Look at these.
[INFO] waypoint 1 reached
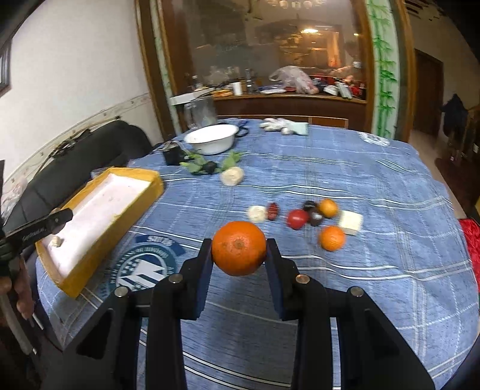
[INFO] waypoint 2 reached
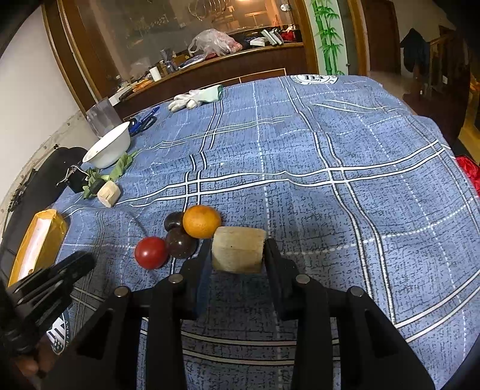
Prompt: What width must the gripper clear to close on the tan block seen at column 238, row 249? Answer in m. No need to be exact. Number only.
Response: 0.03

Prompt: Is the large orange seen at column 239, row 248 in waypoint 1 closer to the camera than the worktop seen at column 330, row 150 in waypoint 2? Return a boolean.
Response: true

